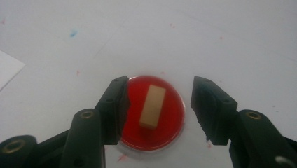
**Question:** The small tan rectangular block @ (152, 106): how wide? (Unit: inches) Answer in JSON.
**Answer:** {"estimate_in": 0.6}

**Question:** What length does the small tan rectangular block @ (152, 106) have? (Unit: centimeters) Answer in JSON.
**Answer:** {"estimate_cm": 3.8}

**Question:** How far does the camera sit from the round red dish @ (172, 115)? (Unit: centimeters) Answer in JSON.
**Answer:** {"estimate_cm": 15.1}

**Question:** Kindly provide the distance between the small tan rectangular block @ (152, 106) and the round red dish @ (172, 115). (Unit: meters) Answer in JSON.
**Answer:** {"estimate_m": 0.031}

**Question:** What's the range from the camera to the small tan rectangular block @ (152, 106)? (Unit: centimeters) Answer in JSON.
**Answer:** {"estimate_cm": 13.1}

